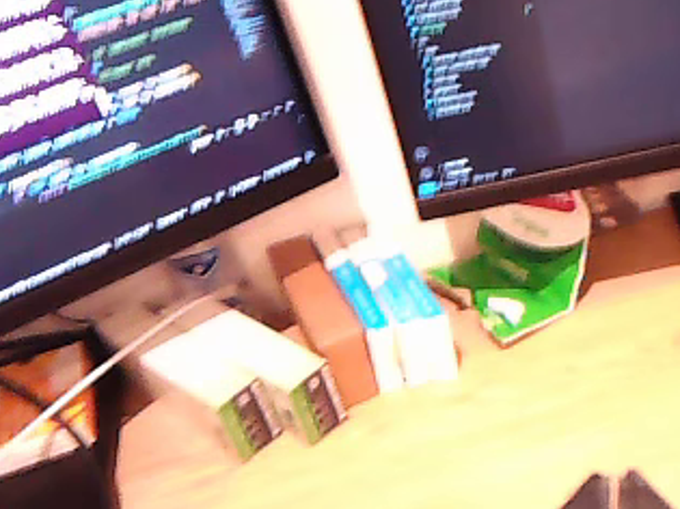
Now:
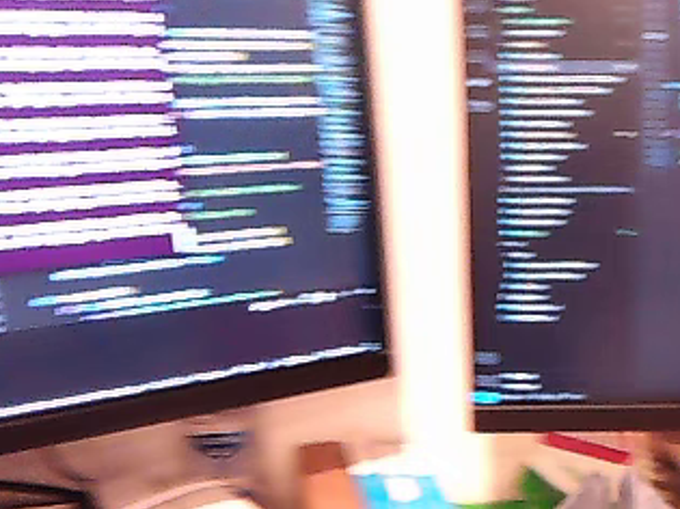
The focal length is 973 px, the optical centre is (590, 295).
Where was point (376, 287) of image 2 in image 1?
[301, 97]
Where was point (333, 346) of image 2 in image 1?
[278, 161]
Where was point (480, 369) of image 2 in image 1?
[412, 164]
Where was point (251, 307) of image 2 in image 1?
[190, 147]
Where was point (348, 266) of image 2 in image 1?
[266, 84]
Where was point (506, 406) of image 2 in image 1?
[446, 193]
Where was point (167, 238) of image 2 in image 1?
[81, 104]
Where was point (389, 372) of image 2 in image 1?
[335, 173]
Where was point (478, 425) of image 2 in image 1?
[424, 214]
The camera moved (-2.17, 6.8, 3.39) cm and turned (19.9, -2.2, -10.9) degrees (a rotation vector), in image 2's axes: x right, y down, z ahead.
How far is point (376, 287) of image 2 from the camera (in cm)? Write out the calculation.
In image 1: (301, 97)
Lens distortion: small
Corrected for the turn = (301, 97) rotated by (-19.9, 2.2, 10.9) degrees = (356, 391)
Disparity in y = 391 - 287 = 104 px
Pixels from centre = 391 - 295 = 96 px
Depth = (focal length * move down - pixels from centre * move ahead) / disparity = (973 * 6.8 - 96 * 3.39) / 104 = (6616.4 - 325.44) / 104 = 6290.96 / 104 = 60.5 cm
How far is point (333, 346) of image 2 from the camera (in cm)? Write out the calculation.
In image 1: (278, 161)
Lens distortion: small
Corrected for the turn = (278, 161) rotated by (-19.9, 2.2, 10.9) degrees = (316, 447)
Disparity in y = 447 - 346 = 101 px
Pixels from centre = 447 - 295 = 152 px
Depth = (focal length * move down - pixels from centre * move ahead) / disparity = (973 * 6.8 - 152 * 3.39) / 101 = (6616.4 - 515.28) / 101 = 6101.12 / 101 = 60.4 cm
